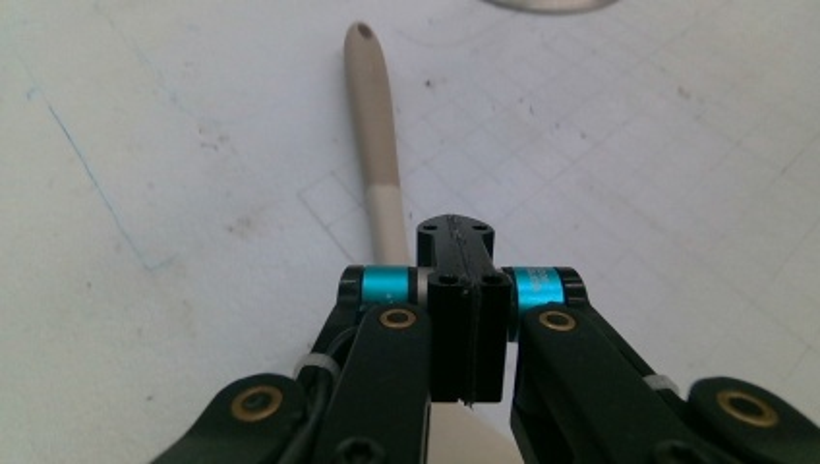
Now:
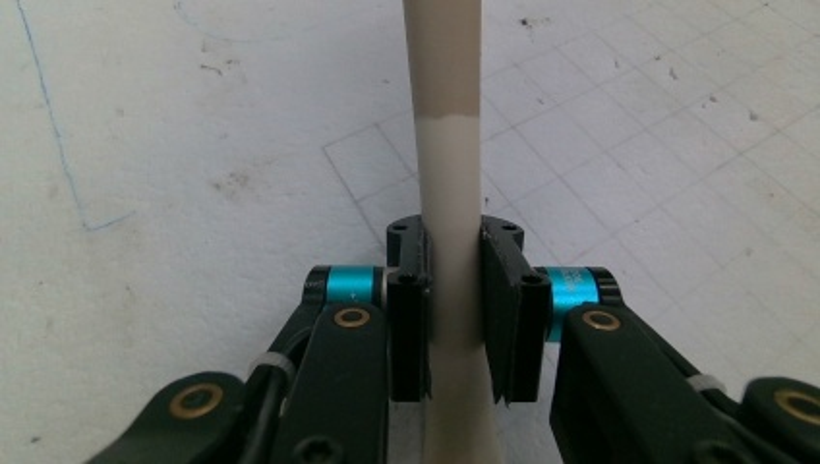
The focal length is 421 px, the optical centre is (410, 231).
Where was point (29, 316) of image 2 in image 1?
[125, 328]
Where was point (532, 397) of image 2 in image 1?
on the gripper
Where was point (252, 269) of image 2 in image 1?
[264, 280]
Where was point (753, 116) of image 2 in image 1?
[583, 135]
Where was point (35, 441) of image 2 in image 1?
[151, 399]
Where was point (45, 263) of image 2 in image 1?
[125, 295]
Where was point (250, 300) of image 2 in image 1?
[266, 299]
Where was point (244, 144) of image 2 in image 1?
[243, 197]
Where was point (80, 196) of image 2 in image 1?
[137, 248]
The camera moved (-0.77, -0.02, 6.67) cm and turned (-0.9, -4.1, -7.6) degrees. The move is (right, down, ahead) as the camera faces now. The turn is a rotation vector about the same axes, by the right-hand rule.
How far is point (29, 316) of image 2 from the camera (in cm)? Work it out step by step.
Same point in image 1: (125, 328)
Lens distortion: small
With the camera's turn undone = (125, 328) rotated by (0.9, 4.1, 7.6) degrees = (158, 282)
Parallax in x = 158 - 29 = 129 px
Pixels from centre = 158 - 410 = -252 px
Depth = (focal length · move right - pixels from centre · move ahead) / parallax = (421 · (-0.77) - (-252) · 6.67) / 129 = (-324.17 - (-1680.84)) / 129 = 1356.67 / 129 = 10.5 cm
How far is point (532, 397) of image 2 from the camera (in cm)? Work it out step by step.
Same point in image 1: it moves with the camera, so can't triangulate
Depth by eye ≈ 7.8 cm
